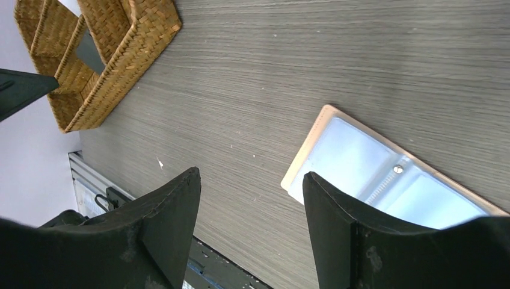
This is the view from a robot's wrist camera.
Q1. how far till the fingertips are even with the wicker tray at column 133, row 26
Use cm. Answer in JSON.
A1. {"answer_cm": 19.7}

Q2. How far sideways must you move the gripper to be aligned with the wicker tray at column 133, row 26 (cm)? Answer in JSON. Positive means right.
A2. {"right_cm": -13.2}

